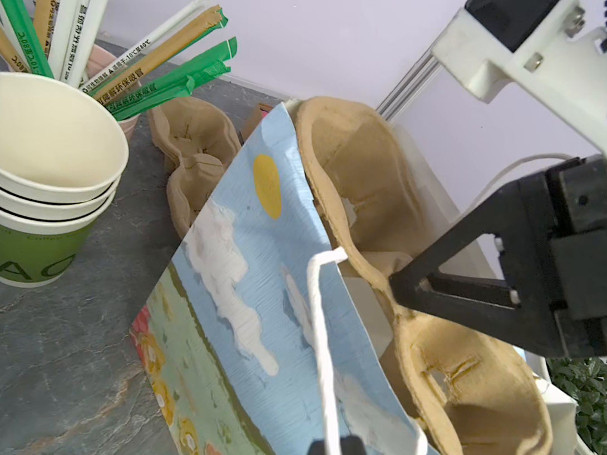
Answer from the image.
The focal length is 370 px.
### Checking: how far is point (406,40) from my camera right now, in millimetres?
About 779 mm.

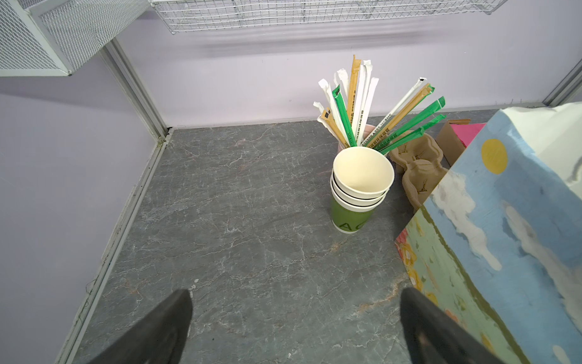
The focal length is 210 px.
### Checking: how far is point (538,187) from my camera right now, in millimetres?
About 156 mm.

